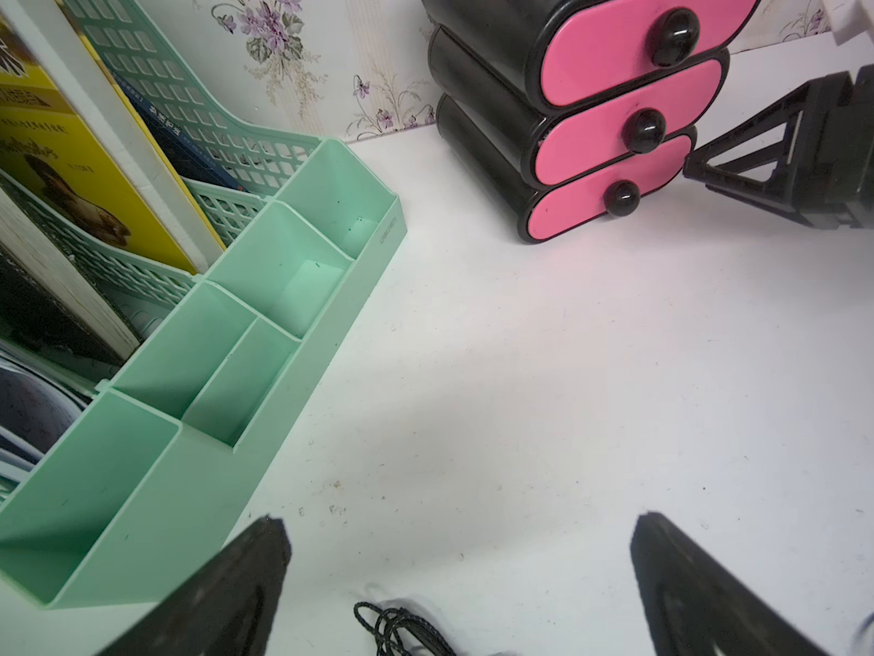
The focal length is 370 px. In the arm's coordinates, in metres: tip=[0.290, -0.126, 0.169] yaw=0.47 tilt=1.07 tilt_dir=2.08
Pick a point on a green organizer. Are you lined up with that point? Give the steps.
Green organizer: pixel (126, 507)
Going straight down, the gripper lands at: (478, 568)
Error right in the picture ≈ -0.166 m
Error up in the picture ≈ 0.020 m
Picture right, in the arm's axes = (cos(yaw), sin(yaw)) = (cos(0.47), sin(0.47)) = (0.892, 0.453)
Picture up, in the arm's axes = (-sin(yaw), cos(yaw)) = (-0.453, 0.892)
Move = error right × picture right + error up × picture up = -0.166 × (0.892, 0.453) + 0.020 × (-0.453, 0.892) = (-0.157, -0.057) m
Target = tip + move = (0.290, -0.126) + (-0.157, -0.057) = (0.133, -0.183) m
Length of the move = √((-0.157)² + (-0.057)²) = 0.167 m
Lined up (within 0.02 m)? 0.167 ≥ 0.02, so no
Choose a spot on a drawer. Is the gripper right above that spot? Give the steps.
Drawer: pixel (567, 51)
Going straight down, the gripper lands at: (478, 568)
Error right in the picture ≈ 0.067 m
Error up in the picture ≈ 0.245 m
Picture right, in the arm's axes = (cos(yaw), sin(yaw)) = (cos(0.47), sin(0.47)) = (0.892, 0.453)
Picture up, in the arm's axes = (-sin(yaw), cos(yaw)) = (-0.453, 0.892)
Move = error right × picture right + error up × picture up = 0.067 × (0.892, 0.453) + 0.245 × (-0.453, 0.892) = (-0.051, 0.249) m
Target = tip + move = (0.290, -0.126) + (-0.051, 0.249) = (0.239, 0.123) m
Length of the move = √((-0.051)² + 0.249²) = 0.254 m
Lined up (within 0.02 m)? 0.254 ≥ 0.02, so no
